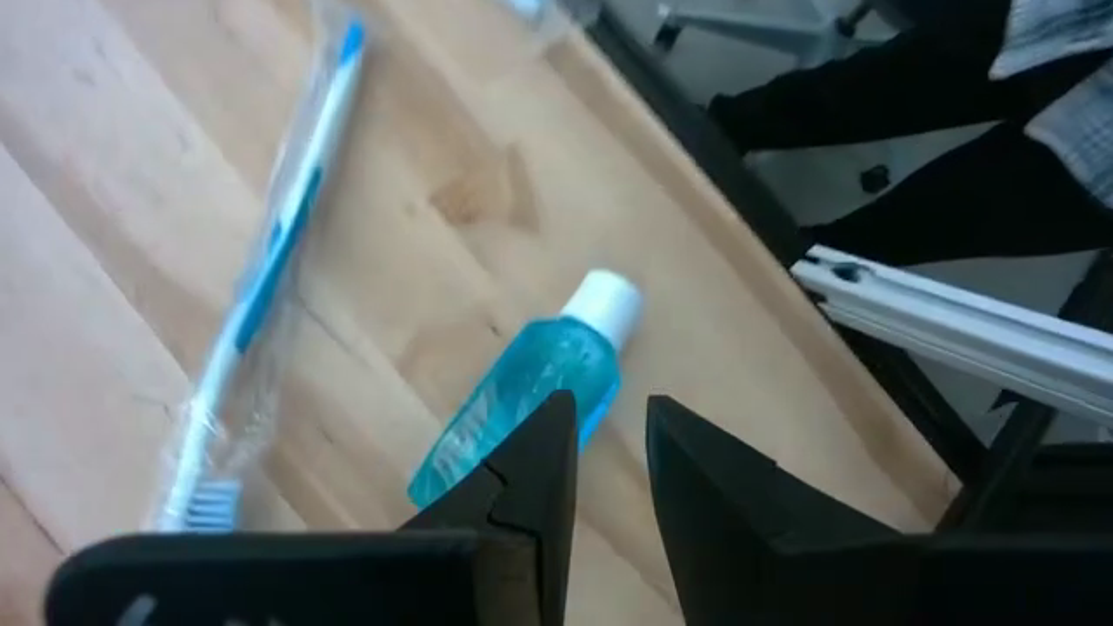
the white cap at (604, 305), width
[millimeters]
23 mm
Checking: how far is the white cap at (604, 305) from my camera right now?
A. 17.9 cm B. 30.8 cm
A
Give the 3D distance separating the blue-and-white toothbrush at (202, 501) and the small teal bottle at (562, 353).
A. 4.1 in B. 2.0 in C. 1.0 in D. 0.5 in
A
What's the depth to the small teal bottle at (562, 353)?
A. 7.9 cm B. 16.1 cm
B
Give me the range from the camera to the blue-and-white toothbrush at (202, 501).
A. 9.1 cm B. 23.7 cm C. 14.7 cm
C
